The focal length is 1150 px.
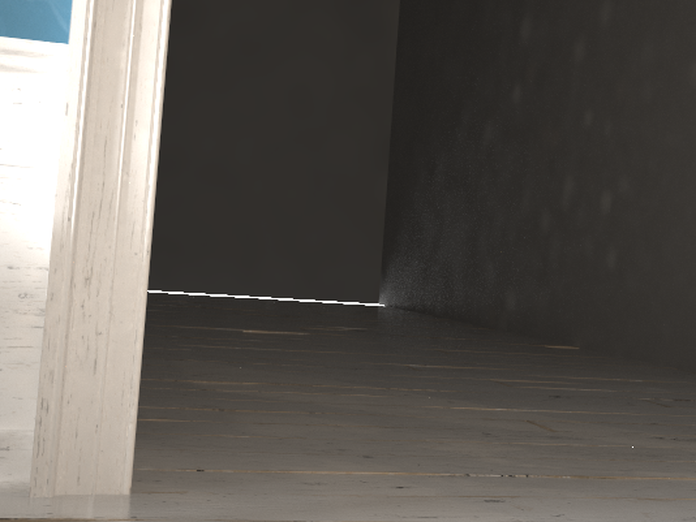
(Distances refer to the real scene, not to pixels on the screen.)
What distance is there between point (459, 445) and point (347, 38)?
5994 millimetres

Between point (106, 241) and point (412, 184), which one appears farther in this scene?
point (412, 184)

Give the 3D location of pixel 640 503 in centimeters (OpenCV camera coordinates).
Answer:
(44, 36, 176)

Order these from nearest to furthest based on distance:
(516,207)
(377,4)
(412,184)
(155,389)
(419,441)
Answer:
(419,441), (155,389), (516,207), (412,184), (377,4)

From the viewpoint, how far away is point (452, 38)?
6.85 metres

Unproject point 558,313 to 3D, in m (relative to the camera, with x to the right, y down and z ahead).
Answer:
(0.96, 0.23, 5.28)

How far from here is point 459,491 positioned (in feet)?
5.74

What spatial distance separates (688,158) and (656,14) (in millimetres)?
666

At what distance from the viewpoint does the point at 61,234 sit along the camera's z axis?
151cm

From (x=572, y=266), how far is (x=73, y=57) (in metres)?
3.92

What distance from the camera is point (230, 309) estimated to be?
608 centimetres

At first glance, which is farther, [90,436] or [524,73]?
[524,73]

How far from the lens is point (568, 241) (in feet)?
17.1

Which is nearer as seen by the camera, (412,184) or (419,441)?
(419,441)

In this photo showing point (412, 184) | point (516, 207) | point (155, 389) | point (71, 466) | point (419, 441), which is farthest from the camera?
point (412, 184)

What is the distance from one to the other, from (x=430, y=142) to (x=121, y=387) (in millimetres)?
5686

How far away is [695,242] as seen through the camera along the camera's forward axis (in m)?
4.23

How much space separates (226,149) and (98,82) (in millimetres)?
6166

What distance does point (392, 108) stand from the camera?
7.92m

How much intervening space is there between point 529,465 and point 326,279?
5.88 metres

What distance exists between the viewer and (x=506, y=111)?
6.00 metres

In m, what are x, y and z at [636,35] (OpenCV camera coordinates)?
(1.20, -0.93, 4.72)

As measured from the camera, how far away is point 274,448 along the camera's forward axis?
2006 millimetres
